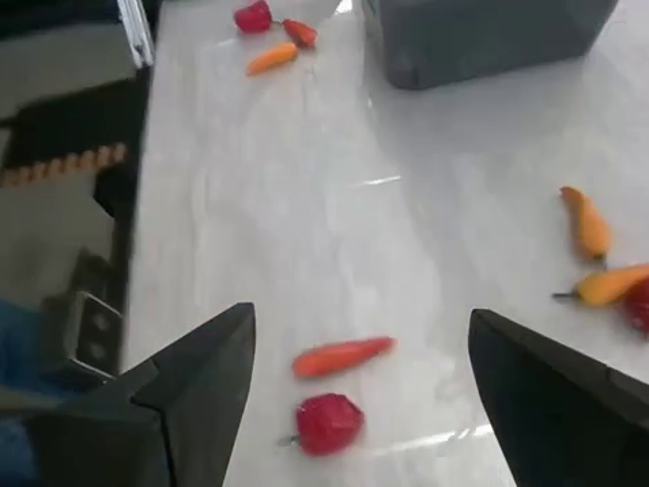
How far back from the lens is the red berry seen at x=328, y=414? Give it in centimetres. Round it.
22 cm
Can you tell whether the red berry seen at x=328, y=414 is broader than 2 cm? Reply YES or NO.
YES
